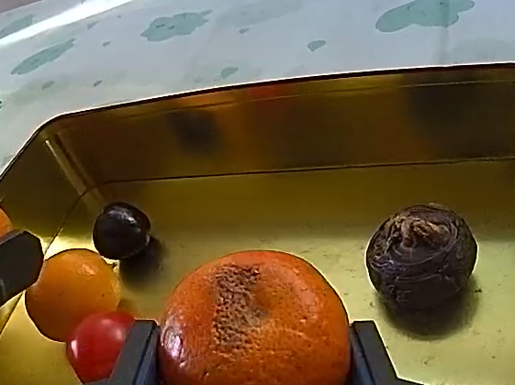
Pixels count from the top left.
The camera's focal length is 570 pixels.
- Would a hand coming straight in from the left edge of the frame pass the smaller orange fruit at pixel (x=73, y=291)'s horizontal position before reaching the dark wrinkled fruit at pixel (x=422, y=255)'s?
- Yes
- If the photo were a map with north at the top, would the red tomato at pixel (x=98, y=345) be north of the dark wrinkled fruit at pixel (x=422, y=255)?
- No
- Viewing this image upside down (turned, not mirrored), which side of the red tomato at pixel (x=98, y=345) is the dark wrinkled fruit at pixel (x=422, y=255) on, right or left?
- Left
